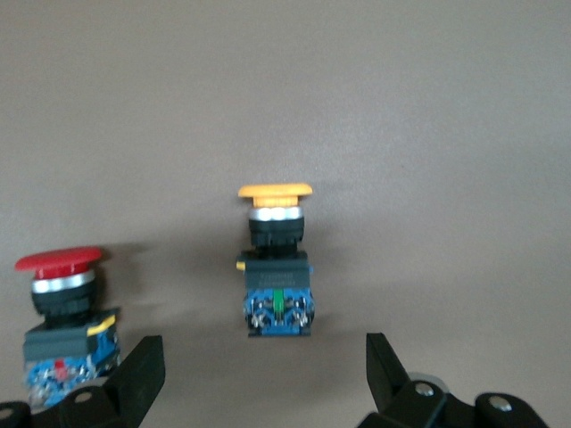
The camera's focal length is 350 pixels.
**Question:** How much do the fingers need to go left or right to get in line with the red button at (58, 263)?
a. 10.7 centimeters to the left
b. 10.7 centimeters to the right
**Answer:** a

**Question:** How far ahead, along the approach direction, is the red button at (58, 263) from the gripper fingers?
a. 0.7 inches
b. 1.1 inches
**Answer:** a

